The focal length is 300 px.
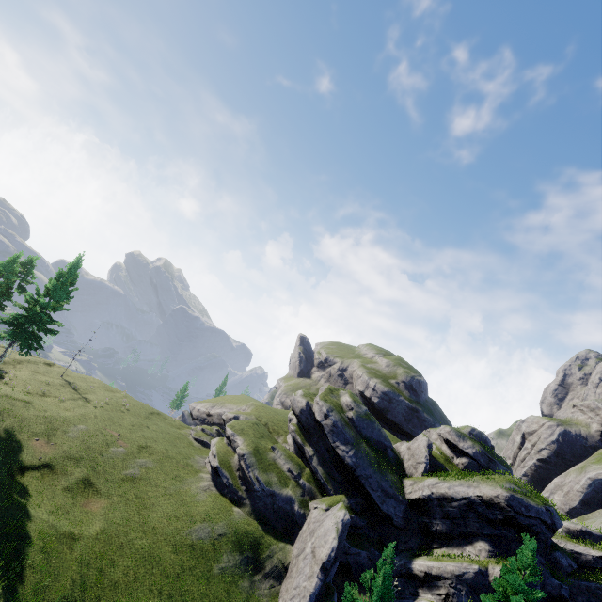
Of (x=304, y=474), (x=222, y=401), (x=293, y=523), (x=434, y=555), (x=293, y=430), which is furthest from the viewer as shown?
(x=222, y=401)

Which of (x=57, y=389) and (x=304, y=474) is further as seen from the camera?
(x=57, y=389)

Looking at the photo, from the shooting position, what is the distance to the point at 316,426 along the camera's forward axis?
3744cm

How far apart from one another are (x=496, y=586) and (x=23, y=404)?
4230 cm

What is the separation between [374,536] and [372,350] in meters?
48.5

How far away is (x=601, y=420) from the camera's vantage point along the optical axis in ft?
184

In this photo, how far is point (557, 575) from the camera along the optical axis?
22.8 meters

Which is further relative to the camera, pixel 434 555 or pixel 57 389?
pixel 57 389

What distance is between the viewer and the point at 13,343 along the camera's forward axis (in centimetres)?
2952

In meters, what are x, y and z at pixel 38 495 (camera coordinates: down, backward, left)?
(14.37, -22.27, 19.45)

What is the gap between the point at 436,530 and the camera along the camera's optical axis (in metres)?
27.2

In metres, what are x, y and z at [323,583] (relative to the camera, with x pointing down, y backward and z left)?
(21.30, -22.69, -1.67)

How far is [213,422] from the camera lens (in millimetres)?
51781

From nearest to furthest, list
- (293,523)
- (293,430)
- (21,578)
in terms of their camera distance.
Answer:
(21,578), (293,523), (293,430)

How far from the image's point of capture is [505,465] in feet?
117

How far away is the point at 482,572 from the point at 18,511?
3321cm

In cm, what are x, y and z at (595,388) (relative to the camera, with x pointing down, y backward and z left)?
(2155, -7456, -7305)

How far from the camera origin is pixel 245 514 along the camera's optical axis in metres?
30.0

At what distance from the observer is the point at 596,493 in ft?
149

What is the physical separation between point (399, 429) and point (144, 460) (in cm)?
4275

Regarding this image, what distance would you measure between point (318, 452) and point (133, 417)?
25.7m

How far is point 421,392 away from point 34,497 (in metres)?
60.6

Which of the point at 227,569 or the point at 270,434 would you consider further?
the point at 270,434
